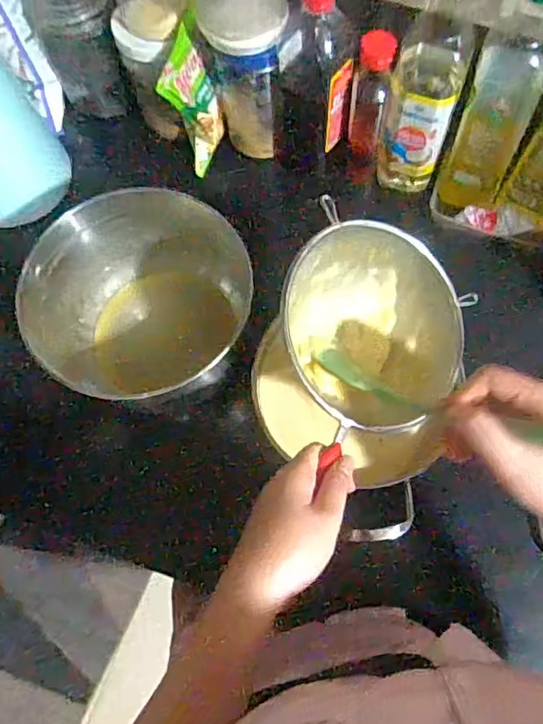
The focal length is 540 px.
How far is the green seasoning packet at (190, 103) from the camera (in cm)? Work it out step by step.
Endpoints: (185, 11), (203, 177)
Actual size ≈ 20.7 cm
Size in the image = √((203 - 185)² + (177 - 11)²) = 167 px
Distance = focal length · actual size / size in the image = 540 · 20.7 / 167 = 66.9 cm
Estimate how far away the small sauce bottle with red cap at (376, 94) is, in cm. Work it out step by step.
Endpoints: (382, 28), (355, 177)
Actual size ≈ 17.9 cm
Size in the image = √((382 - 355)² + (177 - 28)²) = 151 px
Distance = focal length · actual size / size in the image = 540 · 17.9 / 151 = 64.0 cm
